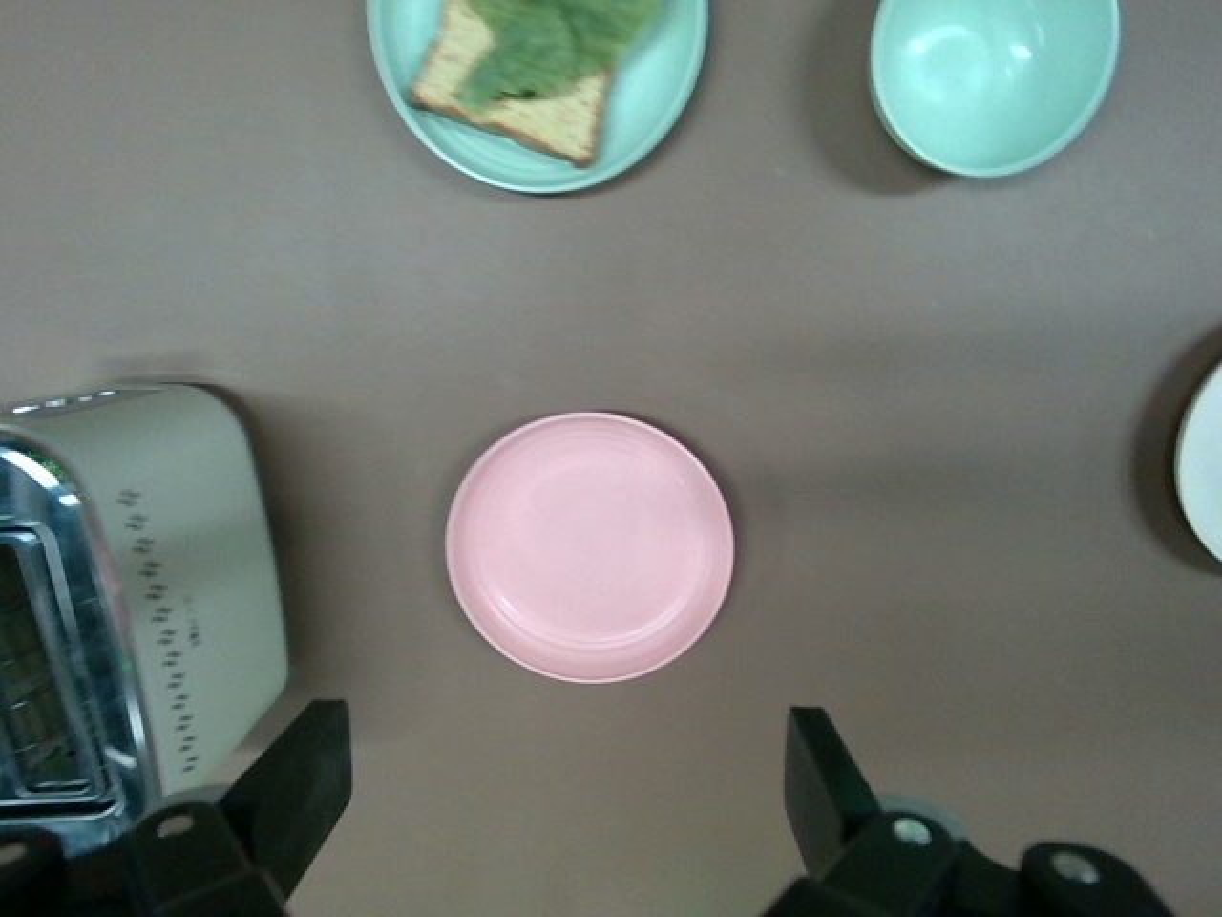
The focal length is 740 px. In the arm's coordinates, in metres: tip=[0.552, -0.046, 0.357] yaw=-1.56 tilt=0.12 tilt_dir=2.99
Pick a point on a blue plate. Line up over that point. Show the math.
Blue plate: at (659, 71)
Going straight down, the gripper lands at: (611, 452)
Error right in the image ≈ 0.035 m
Error up in the image ≈ 0.241 m
Image right, in the arm's axes = (cos(yaw), sin(yaw)) = (cos(-1.56), sin(-1.56)) = (0.011, -1.000)
Image up, in the arm's axes = (-sin(yaw), cos(yaw)) = (1.000, 0.011)
Move = error right · image right + error up · image up = 0.035 · (0.011, -1.000) + 0.241 · (1.000, 0.011) = (0.241, -0.032) m
Goal = tip + move = (0.552, -0.046) + (0.241, -0.032) = (0.793, -0.078) m
Length of the move = √(0.241² + (-0.032)²) = 0.243 m
Lined up before the move (within 0.02 m)? 0.243 ≥ 0.02, so no
